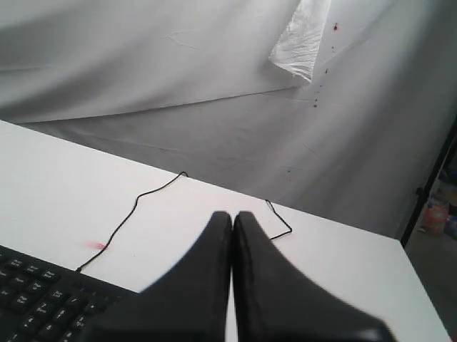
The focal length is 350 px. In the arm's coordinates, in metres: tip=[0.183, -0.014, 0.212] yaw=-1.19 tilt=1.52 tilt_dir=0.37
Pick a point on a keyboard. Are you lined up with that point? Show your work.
Keyboard: at (50, 301)
Spot straight below the gripper: below the picture
Offset right in the picture ≈ -0.119 m
Offset up in the picture ≈ 0.158 m
Picture right, in the arm's axes = (cos(yaw), sin(yaw)) = (cos(-1.19), sin(-1.19)) = (0.372, -0.928)
Picture up, in the arm's axes = (-sin(yaw), cos(yaw)) = (0.928, 0.372)
Move = offset right · picture right + offset up · picture up = -0.119 · (0.372, -0.928) + 0.158 · (0.928, 0.372) = (0.102, 0.169) m
New position = tip + move = (0.183, -0.014) + (0.102, 0.169) = (0.285, 0.155) m
Distance to move = √(0.102² + 0.169²) = 0.197 m
Lined up (within 0.02 m)? 0.197 ≥ 0.02, so no
